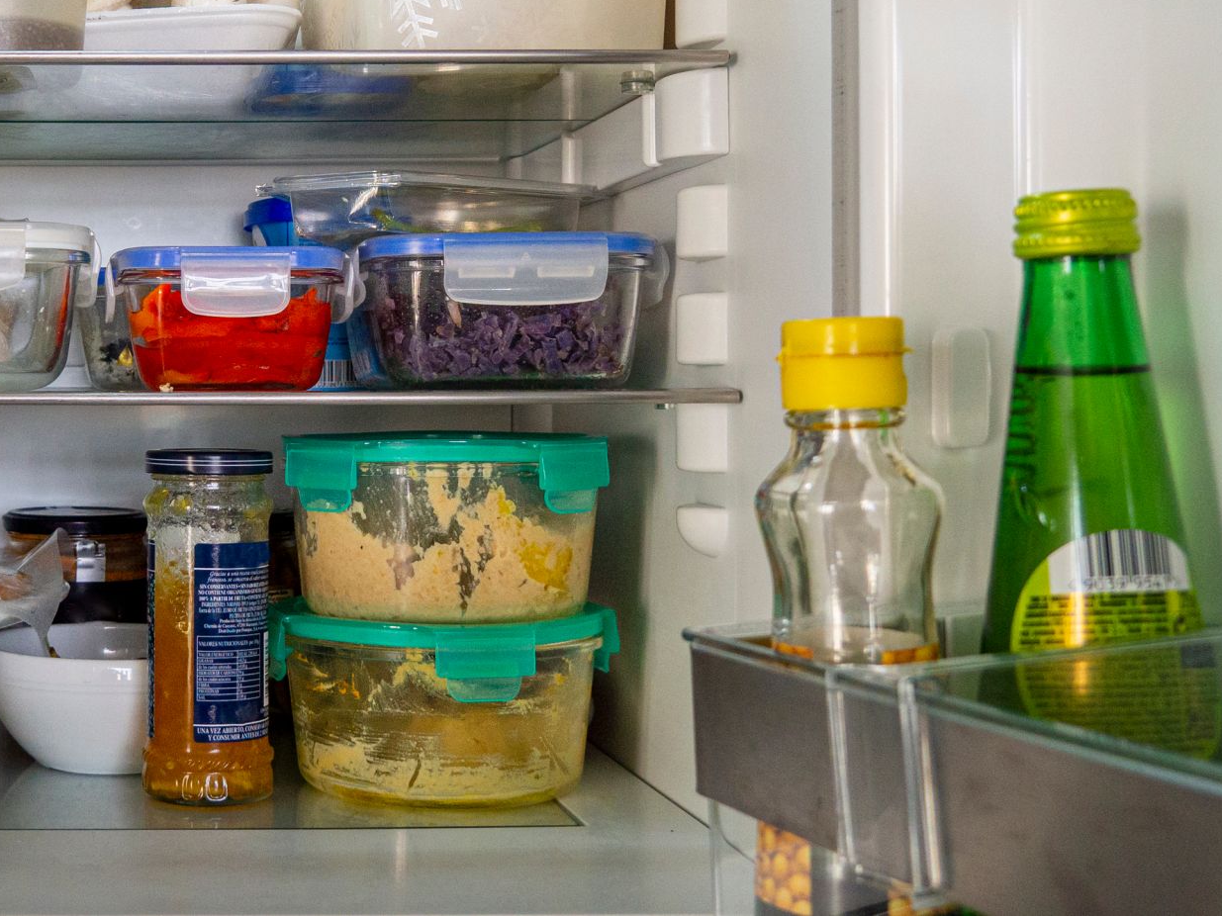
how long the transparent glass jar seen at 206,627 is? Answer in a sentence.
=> Lengthwise, the transparent glass jar seen at 206,627 comes in at around 0.155 meters.
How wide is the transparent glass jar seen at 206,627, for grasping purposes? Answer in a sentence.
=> The width of the transparent glass jar seen at 206,627 is 0.050 meters.
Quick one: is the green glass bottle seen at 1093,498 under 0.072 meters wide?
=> Yes
